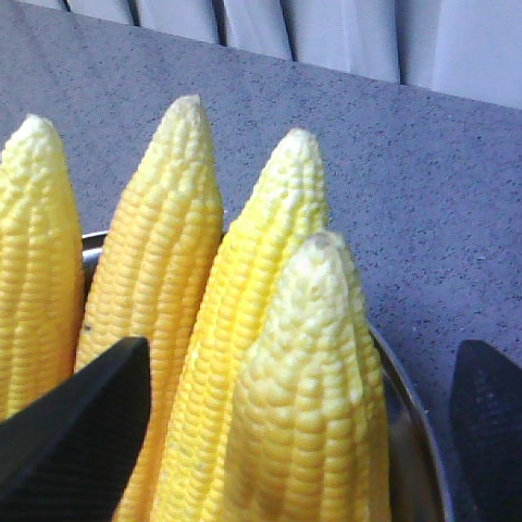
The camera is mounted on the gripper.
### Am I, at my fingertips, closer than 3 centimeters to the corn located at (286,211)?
No

